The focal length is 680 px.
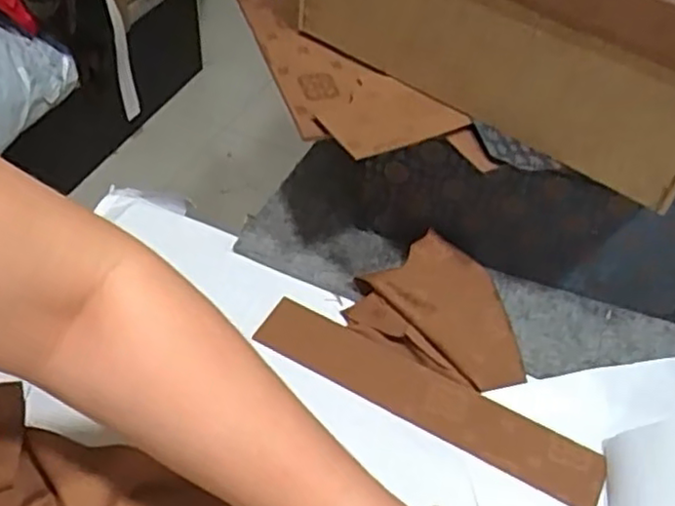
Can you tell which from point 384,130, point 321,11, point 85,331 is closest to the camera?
point 85,331

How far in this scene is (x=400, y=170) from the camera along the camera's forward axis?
2.209ft

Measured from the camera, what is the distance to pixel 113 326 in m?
0.319

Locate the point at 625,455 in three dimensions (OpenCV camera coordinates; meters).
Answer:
(0.235, 0.166, 0.549)

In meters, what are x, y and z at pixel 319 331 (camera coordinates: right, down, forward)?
(-0.017, 0.076, 0.653)

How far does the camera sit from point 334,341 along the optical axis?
2.114ft

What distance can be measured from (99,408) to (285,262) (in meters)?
0.377

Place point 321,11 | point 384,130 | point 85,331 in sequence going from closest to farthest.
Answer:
1. point 85,331
2. point 384,130
3. point 321,11

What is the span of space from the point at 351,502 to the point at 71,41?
133.6cm

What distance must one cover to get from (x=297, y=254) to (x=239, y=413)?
377 mm

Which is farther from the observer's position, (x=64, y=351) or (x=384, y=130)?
(x=384, y=130)

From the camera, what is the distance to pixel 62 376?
32.6 centimetres

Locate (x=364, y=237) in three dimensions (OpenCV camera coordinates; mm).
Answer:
(29, -17, 722)

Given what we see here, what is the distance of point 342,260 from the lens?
0.704 m

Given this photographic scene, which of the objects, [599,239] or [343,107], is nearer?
[343,107]

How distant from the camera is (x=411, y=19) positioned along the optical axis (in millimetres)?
570

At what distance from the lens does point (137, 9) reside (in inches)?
80.88

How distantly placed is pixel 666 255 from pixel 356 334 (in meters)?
0.301

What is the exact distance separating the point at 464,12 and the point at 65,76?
1.202 m

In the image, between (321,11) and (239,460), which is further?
(321,11)

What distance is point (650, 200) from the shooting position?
0.509m

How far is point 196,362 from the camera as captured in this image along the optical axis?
1.102 feet

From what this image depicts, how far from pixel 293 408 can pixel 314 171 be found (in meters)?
0.434
